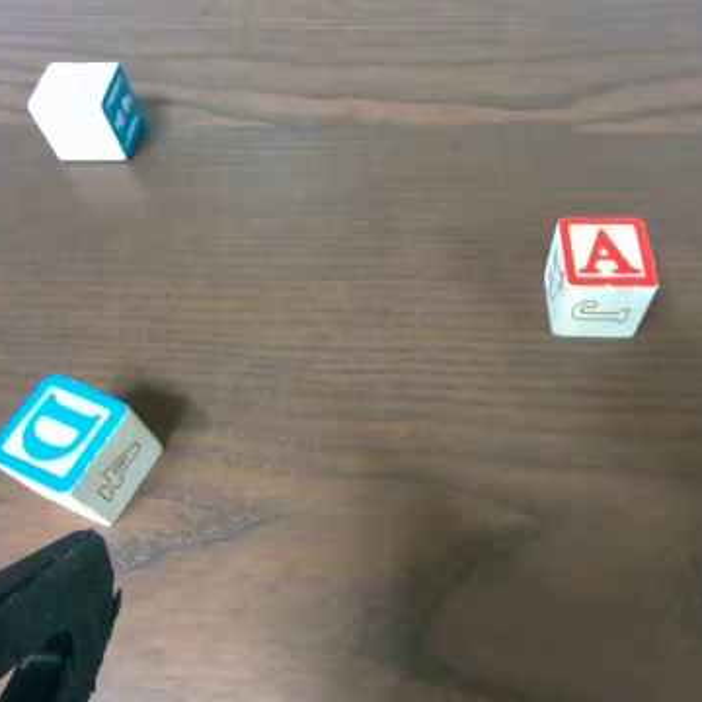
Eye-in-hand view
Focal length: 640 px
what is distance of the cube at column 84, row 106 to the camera 9.9 in
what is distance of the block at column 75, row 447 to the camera 6.8 in
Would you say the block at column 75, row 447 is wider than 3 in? No
